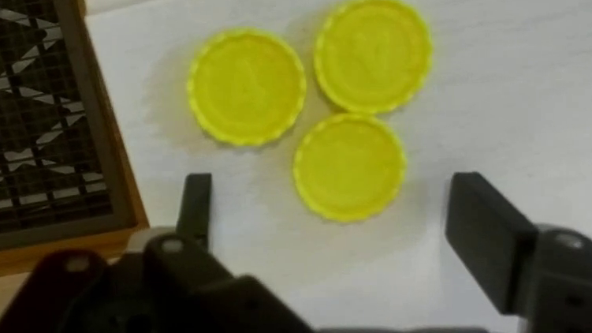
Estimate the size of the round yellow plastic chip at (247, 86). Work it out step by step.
Physical size ≈ 3.2 cm
Edge pixels: (187, 86), (306, 86)
Size in pixels = 306 - 187 = 119 px
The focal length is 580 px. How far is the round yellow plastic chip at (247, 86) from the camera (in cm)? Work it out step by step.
Distance from the camera = focal length * physical size / size in pixels = 580 * 3.2 / 119 = 15.6 cm
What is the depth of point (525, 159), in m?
0.169
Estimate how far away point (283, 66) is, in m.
0.155
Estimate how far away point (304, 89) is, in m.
0.156
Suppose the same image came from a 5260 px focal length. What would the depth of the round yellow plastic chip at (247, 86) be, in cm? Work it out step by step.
Distance from the camera = focal length * physical size / size in pixels = 5260 * 3.2 / 119 = 141.4 cm
